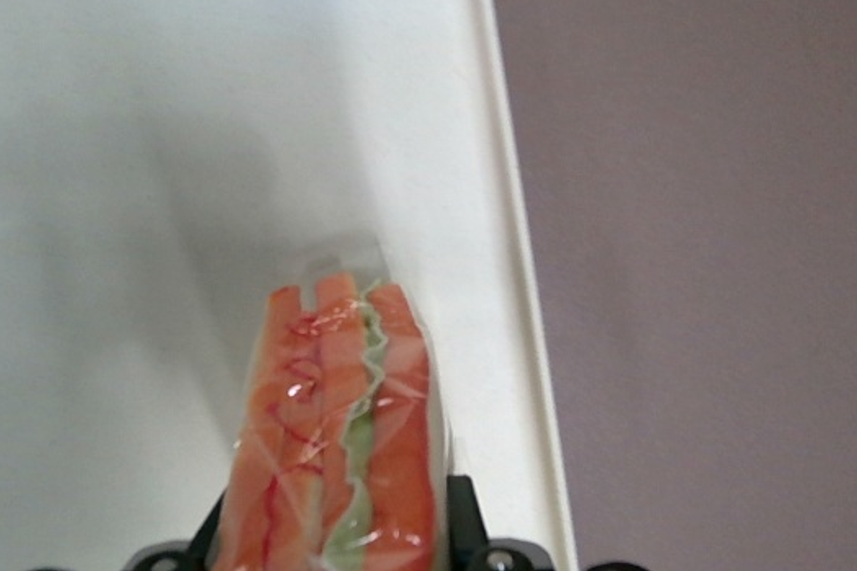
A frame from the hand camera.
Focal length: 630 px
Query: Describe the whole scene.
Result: A gripper with black fingers is holding what looks like a sandwich in clear, shiny plastic, with orange-red layers and a wavy green strip. Behind it is a white tray-like surface with a raised edge. To the right of that edge is a plain, dull purple surface.
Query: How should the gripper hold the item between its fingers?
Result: Gently by the sides, without squashing it.
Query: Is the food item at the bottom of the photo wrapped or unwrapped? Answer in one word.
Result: Wrapped
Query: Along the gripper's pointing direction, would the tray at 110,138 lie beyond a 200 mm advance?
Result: No
